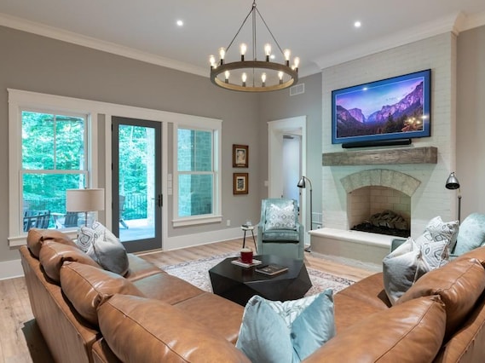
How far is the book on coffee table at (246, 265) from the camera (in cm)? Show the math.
Opposite edges: (231, 263), (261, 262)
True span ≈ 30.8 cm
Span in the image = √((261 − 231)² + (263 − 262)²) = 30 px
Focal length ≈ 320 px
Distance = focal length × true span / span in the image = 320 × 30.8 / 30 = 328.5 cm
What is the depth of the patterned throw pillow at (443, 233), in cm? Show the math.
Opposite edges: (427, 224), (454, 244)
True span ≈ 25.8 cm
Span in the image = √((454 − 427)² + (244 − 224)²) = 34 px
Distance = focal length × true span / span in the image = 320 × 25.8 / 34 = 242.8 cm
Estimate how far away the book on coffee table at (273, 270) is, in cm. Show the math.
Opposite edges: (259, 272), (287, 267)
True span ≈ 27.3 cm
Span in the image = √((287 − 259)² + (272 − 267)²) = 28 px
Distance = focal length × true span / span in the image = 320 × 27.3 / 28 = 312.0 cm
